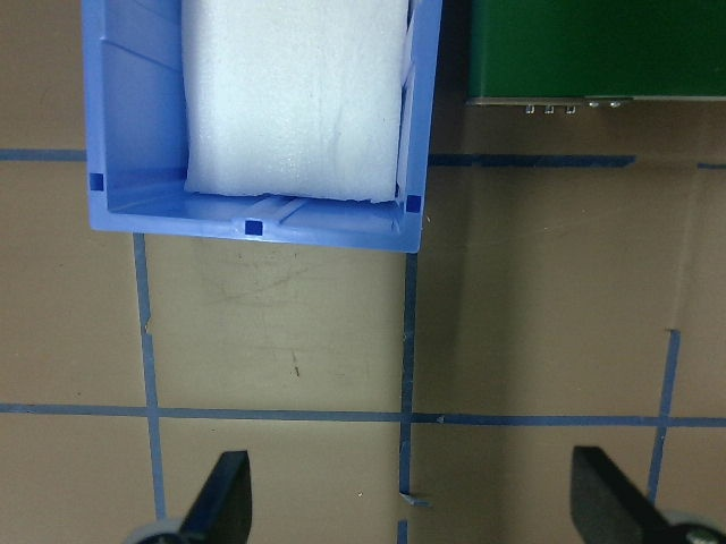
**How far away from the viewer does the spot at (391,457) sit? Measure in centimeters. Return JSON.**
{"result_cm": 50.9}

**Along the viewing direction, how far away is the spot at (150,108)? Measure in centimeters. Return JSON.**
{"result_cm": 36.4}

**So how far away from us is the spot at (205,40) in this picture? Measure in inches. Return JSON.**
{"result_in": 15.5}

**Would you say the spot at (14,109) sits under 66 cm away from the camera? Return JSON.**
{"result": true}

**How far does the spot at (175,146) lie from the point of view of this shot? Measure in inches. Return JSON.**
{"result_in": 16.0}

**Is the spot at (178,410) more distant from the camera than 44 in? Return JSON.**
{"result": false}

